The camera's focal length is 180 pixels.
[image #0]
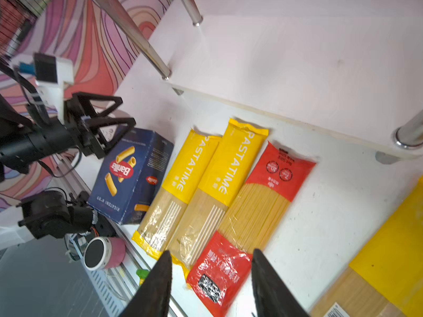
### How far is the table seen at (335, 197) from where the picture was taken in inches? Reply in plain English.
I'd say 11.5 inches.

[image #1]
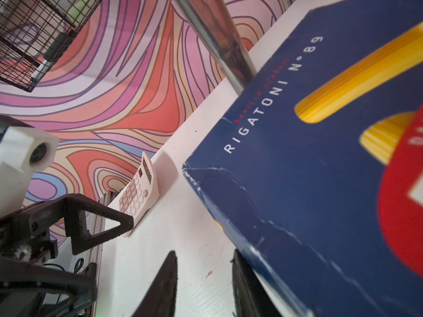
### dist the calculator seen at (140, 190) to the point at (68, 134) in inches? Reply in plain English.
Around 9.9 inches, point to point.

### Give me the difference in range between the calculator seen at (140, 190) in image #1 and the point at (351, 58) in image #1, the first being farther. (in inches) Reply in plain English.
Looks like 10.8 inches.

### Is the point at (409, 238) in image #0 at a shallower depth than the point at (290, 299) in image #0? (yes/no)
no

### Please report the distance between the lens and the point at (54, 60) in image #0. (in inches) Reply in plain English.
About 9.9 inches from the camera.

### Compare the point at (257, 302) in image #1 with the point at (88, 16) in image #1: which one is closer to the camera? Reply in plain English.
Pretty sure it's the point at (257, 302) in image #1.

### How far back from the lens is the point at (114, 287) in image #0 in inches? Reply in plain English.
It's roughly 15.6 inches from the lens.

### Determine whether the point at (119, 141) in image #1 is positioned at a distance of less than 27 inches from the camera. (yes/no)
yes

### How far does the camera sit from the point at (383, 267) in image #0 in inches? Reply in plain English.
Roughly 9.2 inches.

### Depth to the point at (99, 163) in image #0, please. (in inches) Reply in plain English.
Close to 21.8 inches.

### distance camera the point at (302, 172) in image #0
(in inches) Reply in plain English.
The depth is 12.0 inches.

